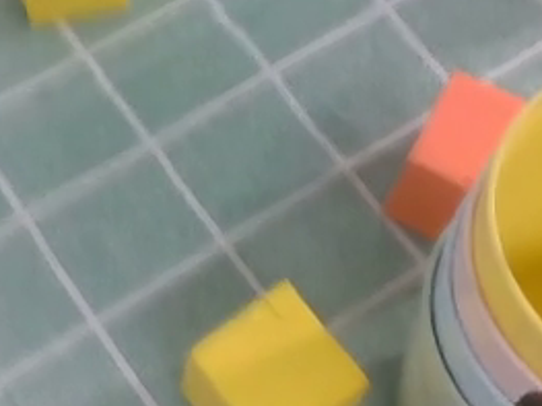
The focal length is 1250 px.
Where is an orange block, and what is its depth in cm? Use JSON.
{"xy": [470, 114], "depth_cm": 38.7}
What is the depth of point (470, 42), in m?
0.456
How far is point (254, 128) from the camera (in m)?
0.437
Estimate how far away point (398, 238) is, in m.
0.415
